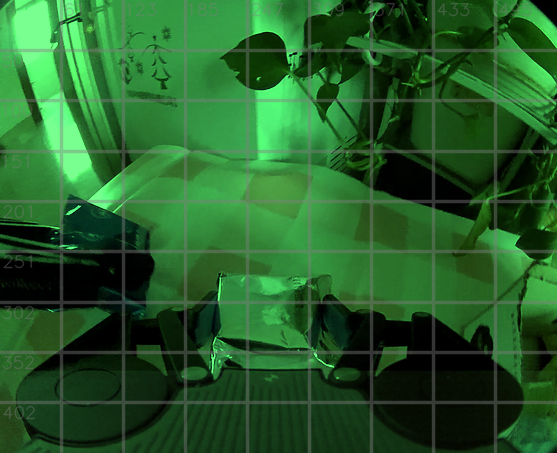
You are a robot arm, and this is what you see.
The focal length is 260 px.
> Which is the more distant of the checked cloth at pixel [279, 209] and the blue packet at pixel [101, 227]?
the checked cloth
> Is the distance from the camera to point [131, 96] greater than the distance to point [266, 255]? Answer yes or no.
yes
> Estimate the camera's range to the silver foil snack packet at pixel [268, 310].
5.1 inches
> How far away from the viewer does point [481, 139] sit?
11.8 inches
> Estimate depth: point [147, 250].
6.2 inches
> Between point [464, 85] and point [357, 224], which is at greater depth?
point [357, 224]
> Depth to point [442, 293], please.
7.1 inches
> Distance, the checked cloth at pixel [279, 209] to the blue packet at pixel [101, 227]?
6.0 inches
